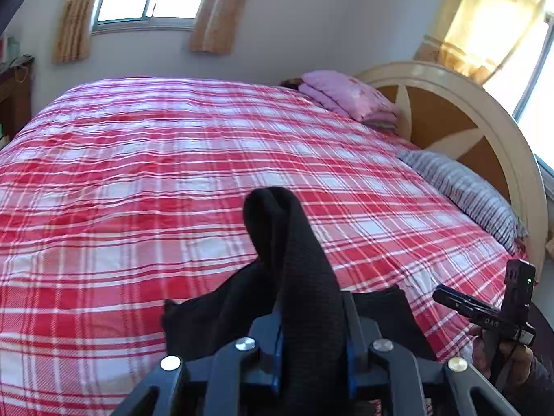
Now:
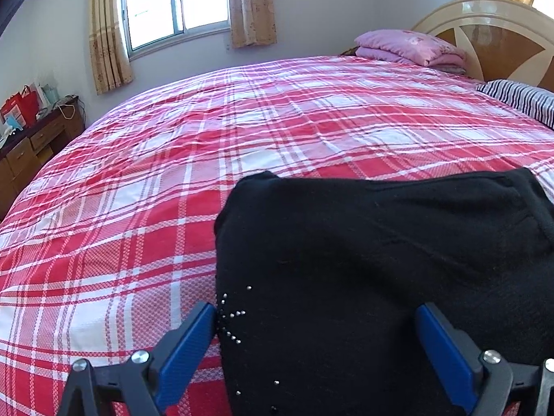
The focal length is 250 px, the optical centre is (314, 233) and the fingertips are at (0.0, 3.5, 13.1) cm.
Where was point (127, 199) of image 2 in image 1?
[108, 263]
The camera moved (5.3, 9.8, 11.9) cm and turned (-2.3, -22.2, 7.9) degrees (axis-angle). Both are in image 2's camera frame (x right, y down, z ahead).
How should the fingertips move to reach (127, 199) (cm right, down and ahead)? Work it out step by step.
Match in image 1: (108, 263)
Lens distortion: too large to triangulate
Depth by eye ≈ 22.0 cm
Right of the camera ≈ -21.0 cm
Down from the camera ≈ -3.8 cm
Offset = (right, down, depth) - fingertips = (-21.0, -3.8, 22.0) - (0.0, 3.5, 13.1) = (-21.0, -7.3, 8.9) cm
Would the fingertips close on that exact spot? no
